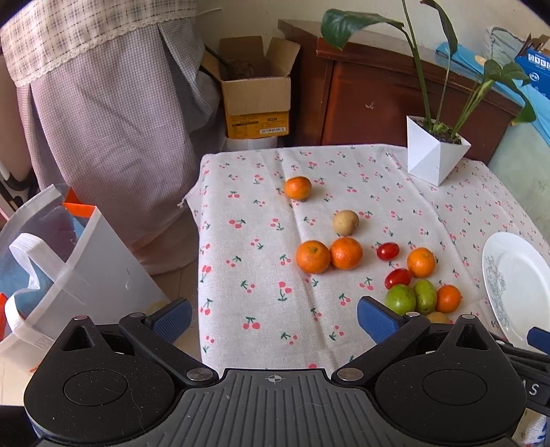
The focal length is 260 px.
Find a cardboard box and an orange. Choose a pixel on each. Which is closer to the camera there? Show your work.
Cardboard box: at (256, 103), depth ≈ 42.9 cm
Orange: at (346, 252), depth ≈ 22.9 cm
Depths: 22.9 < 42.9
Closer to the camera: orange
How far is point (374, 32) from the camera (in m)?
0.50
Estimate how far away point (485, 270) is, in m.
0.23
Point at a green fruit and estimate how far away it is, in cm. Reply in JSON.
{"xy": [399, 297], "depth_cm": 20.0}
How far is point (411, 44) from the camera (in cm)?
23.5
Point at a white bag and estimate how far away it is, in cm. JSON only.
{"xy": [102, 283], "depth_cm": 26.8}
